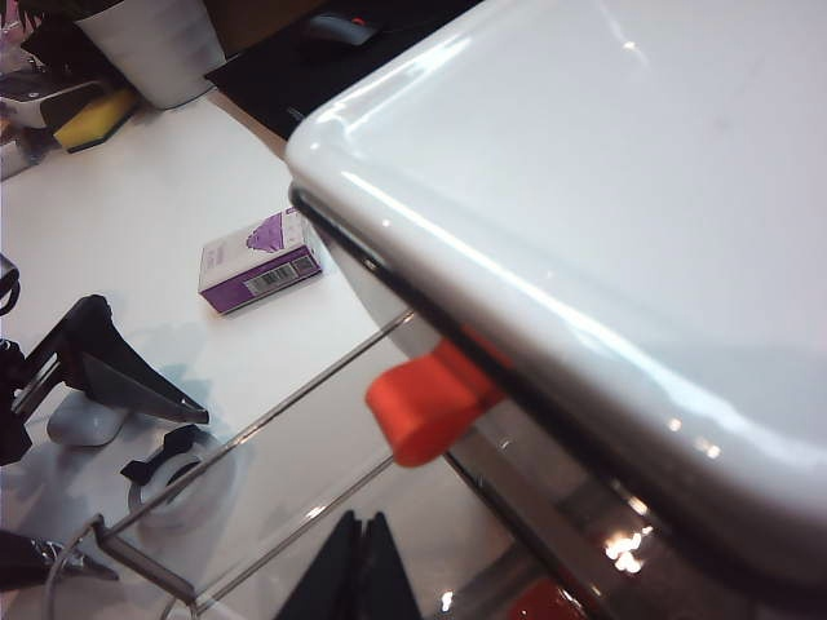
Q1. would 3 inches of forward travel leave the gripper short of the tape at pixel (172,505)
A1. Yes

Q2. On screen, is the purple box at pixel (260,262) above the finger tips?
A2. Yes

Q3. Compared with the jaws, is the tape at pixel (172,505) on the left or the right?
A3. Left

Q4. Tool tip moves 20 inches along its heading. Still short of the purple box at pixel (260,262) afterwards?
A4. No

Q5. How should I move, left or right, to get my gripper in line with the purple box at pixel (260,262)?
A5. Left

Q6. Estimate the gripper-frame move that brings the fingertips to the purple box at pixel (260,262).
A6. Left 3.8 inches; down 3.4 inches; forward 10.4 inches

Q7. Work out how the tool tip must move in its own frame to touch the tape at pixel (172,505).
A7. Left 4.5 inches; down 5.8 inches; forward 5.0 inches

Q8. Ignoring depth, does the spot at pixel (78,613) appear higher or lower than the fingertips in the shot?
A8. Lower

